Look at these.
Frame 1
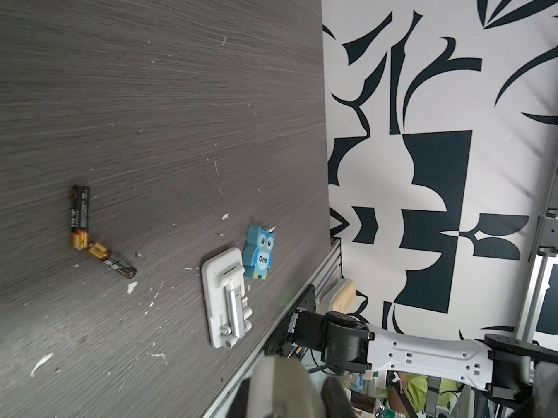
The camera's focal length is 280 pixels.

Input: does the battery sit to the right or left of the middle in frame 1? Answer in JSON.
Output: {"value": "left"}
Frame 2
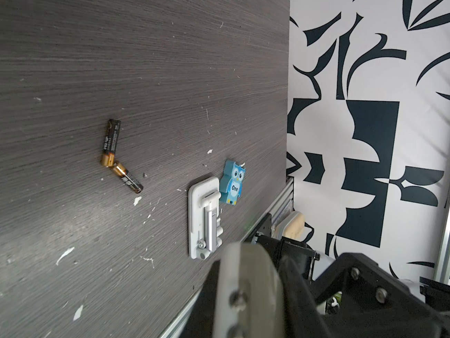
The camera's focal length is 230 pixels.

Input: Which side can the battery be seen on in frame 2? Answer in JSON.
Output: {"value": "left"}
